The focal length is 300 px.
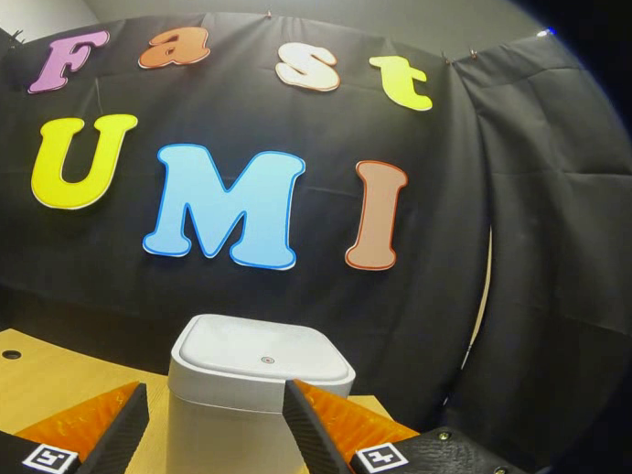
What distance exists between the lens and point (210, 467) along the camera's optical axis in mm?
206

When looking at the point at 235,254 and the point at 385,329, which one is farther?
the point at 385,329

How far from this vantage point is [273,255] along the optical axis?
64.7 cm

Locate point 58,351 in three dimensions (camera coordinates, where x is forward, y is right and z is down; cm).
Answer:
(44.8, -61.3, 32.5)

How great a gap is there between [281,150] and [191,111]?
0.259m

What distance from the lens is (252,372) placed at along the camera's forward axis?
0.233 m

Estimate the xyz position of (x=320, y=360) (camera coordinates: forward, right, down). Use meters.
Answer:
(0.306, 0.014, 0.156)

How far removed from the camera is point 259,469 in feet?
0.722

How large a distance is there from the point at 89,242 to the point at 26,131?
1.527 feet

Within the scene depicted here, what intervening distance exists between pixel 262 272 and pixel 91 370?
0.486 meters

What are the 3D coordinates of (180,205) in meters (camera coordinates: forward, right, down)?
(0.602, -0.301, -0.086)

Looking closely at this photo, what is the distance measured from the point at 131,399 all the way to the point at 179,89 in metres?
0.810

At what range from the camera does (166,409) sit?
40.1cm

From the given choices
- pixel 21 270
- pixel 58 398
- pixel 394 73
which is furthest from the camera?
pixel 394 73

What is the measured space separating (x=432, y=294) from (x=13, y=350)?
113.3cm

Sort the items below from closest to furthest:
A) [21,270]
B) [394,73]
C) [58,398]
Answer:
[58,398]
[21,270]
[394,73]

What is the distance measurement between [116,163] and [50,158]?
8.04 inches

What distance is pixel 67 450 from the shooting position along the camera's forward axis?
0.039m

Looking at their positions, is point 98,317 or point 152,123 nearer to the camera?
point 98,317

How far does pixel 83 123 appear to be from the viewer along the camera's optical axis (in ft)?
1.764

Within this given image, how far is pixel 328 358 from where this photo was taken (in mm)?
317

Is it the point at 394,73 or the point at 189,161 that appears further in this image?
the point at 394,73

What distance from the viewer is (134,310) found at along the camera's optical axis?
1.880 ft
